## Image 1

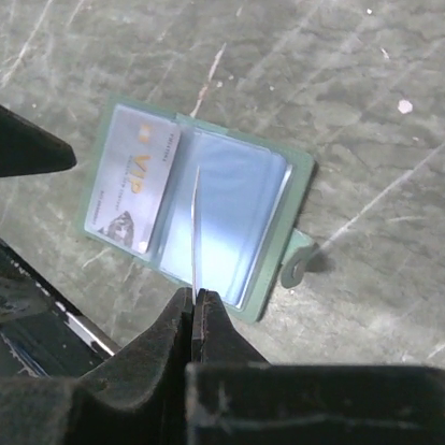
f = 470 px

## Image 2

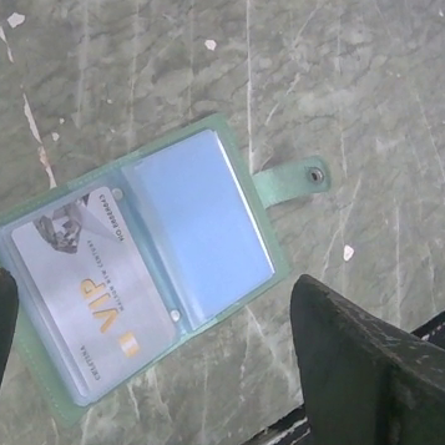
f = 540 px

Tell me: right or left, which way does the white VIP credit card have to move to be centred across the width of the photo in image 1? Right
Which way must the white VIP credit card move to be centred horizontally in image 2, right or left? Right
